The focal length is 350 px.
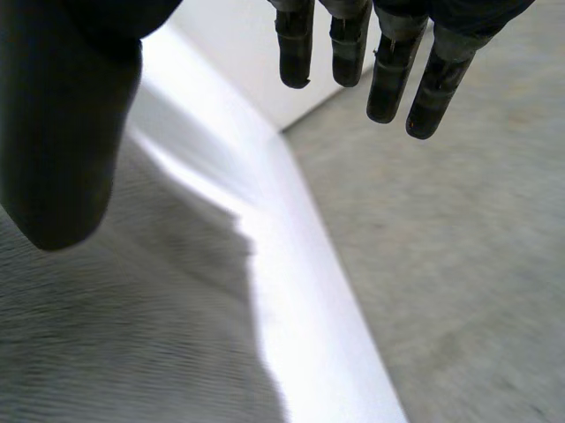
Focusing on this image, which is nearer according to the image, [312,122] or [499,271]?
[499,271]

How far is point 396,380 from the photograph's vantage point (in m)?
0.56

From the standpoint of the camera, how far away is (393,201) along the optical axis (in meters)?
0.67

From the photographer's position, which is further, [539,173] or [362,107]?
[362,107]

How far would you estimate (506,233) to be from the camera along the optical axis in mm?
549

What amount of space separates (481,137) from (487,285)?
26.7cm

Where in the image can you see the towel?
(116,353)

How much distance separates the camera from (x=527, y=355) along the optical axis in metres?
0.48

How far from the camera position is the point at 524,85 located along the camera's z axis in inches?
24.38

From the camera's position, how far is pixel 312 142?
84.2 cm

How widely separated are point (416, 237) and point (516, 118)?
0.27 meters

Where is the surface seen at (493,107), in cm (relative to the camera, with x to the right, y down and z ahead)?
(39.4, -18.5, 63.4)

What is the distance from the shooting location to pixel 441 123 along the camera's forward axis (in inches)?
26.70

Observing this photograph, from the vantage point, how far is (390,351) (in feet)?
1.89

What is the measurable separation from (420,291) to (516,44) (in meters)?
0.51

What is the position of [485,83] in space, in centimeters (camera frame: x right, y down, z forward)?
(39.6, -24.1, 66.1)

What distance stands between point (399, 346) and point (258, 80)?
0.59 metres
